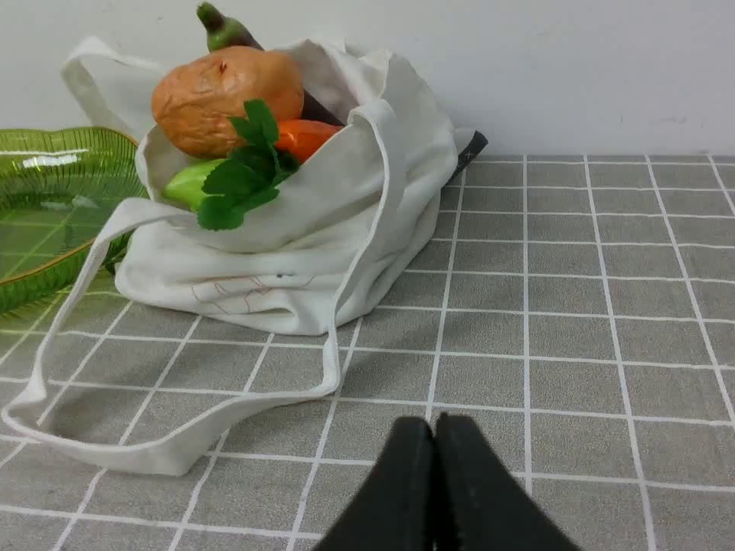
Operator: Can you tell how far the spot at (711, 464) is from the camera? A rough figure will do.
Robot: 31 centimetres
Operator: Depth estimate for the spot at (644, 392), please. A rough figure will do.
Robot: 35 centimetres
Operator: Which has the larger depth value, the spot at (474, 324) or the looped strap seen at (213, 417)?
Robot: the spot at (474, 324)
